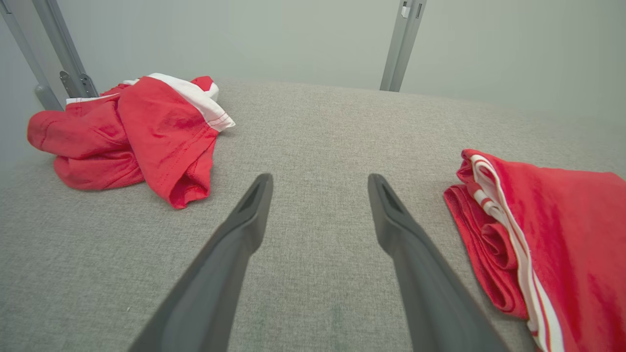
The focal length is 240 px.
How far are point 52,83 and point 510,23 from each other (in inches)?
54.40

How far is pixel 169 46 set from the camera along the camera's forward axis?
70.6cm

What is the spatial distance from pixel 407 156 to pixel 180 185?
23.6 centimetres

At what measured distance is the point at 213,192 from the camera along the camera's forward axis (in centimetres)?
21.5

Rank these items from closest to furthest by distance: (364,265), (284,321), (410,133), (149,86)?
(284,321) < (364,265) < (149,86) < (410,133)

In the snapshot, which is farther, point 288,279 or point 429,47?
point 429,47

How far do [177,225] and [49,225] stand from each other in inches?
4.08

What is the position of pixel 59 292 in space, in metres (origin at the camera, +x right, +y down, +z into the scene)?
(-0.169, 0.083, 0.147)

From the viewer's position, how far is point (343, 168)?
249mm

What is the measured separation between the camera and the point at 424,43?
0.694m

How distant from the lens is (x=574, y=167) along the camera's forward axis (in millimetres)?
283

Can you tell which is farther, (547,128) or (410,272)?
(547,128)

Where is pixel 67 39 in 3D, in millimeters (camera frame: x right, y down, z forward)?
(-753, -396, 682)

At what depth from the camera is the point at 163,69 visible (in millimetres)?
747

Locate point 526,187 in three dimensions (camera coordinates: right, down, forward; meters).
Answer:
(0.175, 0.016, 0.188)

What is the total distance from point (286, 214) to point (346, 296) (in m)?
0.079

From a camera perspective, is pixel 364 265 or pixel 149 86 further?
pixel 149 86

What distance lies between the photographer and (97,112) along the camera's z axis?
232 millimetres

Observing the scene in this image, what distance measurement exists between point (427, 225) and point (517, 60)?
827 mm

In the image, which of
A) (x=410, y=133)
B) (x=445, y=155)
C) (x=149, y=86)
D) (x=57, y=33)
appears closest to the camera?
(x=149, y=86)

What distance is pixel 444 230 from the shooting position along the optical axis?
202mm

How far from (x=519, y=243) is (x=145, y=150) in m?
0.309

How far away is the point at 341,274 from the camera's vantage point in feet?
0.564
